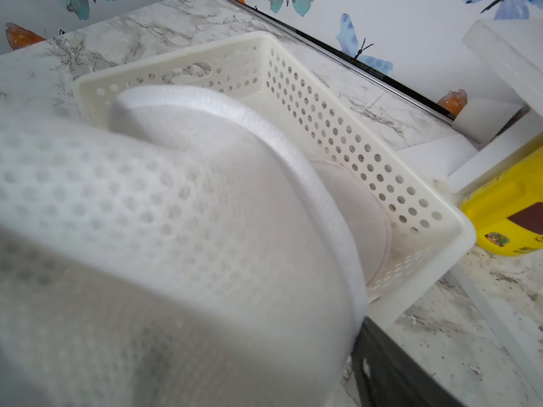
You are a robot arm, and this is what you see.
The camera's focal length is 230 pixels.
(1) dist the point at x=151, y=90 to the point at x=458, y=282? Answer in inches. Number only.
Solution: 13.1
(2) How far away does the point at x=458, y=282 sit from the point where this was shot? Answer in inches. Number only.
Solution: 10.5
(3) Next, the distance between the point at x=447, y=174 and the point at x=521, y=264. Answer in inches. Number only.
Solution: 4.6
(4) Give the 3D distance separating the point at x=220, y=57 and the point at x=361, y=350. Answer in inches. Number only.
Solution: 13.3
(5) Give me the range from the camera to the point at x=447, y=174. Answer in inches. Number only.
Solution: 12.7
